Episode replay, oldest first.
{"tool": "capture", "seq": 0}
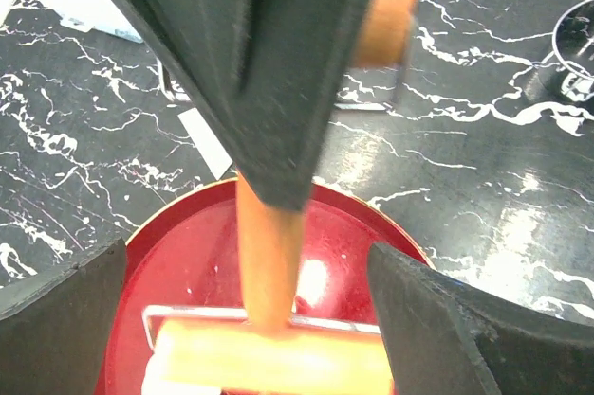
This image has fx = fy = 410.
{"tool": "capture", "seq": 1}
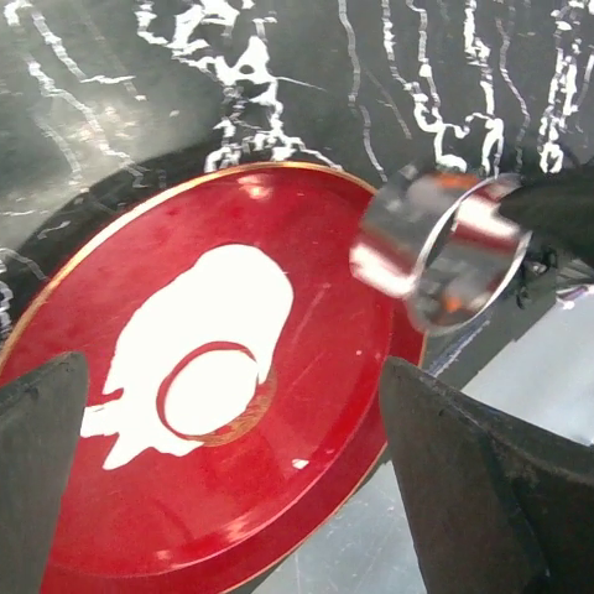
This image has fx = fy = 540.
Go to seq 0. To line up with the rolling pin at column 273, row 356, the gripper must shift right.
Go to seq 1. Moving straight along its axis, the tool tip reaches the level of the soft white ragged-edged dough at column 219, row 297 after eleven centimetres.
